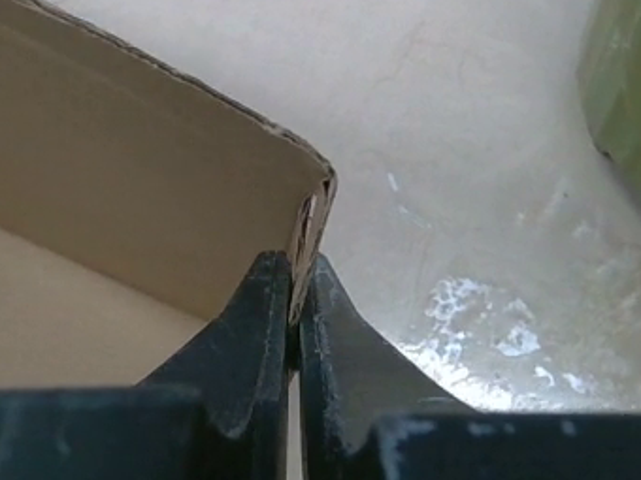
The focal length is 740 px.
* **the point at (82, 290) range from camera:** 29.4 centimeters.
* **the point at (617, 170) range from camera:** 33.1 centimeters.
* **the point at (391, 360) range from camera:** 9.2 centimeters.
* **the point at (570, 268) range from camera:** 32.0 centimeters.
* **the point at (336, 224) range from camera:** 33.7 centimeters.
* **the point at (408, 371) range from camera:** 8.6 centimeters.
